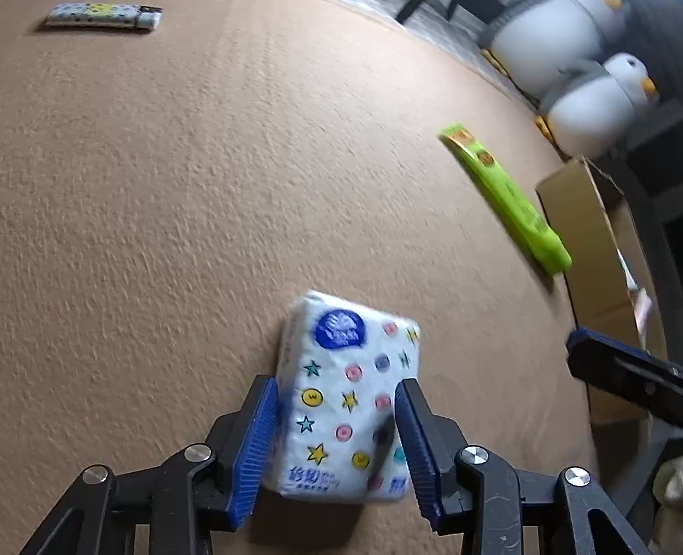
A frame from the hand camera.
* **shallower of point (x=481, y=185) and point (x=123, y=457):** Point (x=123, y=457).
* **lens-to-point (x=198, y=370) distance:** 12.4 cm.
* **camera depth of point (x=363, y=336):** 12.7 cm.
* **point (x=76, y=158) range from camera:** 12.2 cm.
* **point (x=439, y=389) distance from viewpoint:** 17.7 cm.
